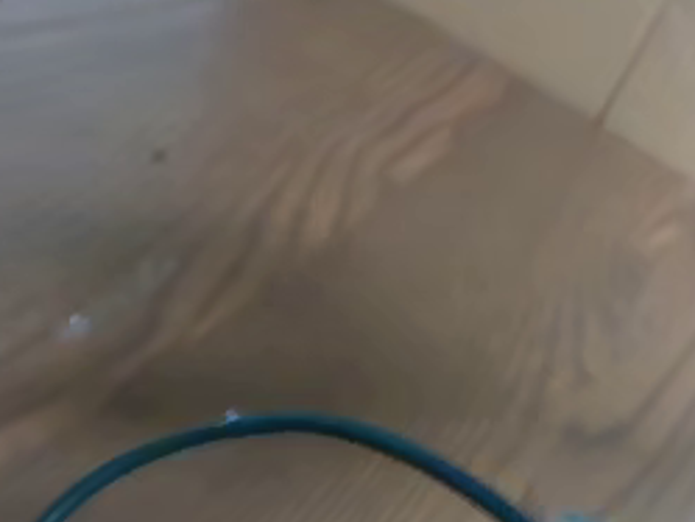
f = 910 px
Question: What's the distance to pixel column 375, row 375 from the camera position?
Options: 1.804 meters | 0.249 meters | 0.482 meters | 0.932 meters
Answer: 0.482 meters

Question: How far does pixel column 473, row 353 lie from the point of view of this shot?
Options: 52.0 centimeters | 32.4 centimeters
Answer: 52.0 centimeters

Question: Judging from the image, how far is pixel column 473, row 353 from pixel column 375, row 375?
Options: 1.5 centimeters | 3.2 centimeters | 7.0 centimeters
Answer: 7.0 centimeters

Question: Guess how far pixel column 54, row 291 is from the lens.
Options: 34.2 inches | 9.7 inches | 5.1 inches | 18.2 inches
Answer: 18.2 inches

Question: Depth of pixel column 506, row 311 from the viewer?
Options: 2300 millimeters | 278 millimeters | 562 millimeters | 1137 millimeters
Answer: 562 millimeters

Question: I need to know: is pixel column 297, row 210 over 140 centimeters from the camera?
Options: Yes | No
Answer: No

